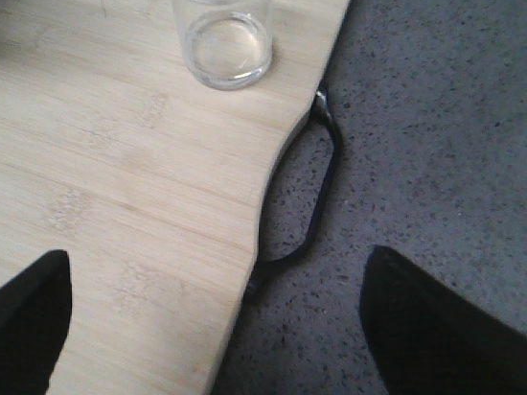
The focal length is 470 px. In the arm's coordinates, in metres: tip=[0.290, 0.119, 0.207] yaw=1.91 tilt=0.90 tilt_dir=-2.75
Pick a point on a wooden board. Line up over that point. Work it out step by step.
Wooden board: at (68, 133)
Spot straight below the gripper: (241, 342)
Offset right in the image ≈ -0.077 m
Offset up in the image ≈ 0.092 m
Image right, in the arm's axes = (cos(yaw), sin(yaw)) = (cos(1.91), sin(1.91)) = (-0.333, 0.943)
Image up, in the arm's axes = (-sin(yaw), cos(yaw)) = (-0.943, -0.333)
Move = offset right × image right + offset up × image up = -0.077 × (-0.333, 0.943) + 0.092 × (-0.943, -0.333) = (-0.061, -0.103) m
Target = tip + move = (0.290, 0.119) + (-0.061, -0.103) = (0.229, 0.016) m
Length of the move = √((-0.061)² + (-0.103)²) = 0.120 m
Already lined up (within 0.02 m)? 0.120 ≥ 0.02, so no
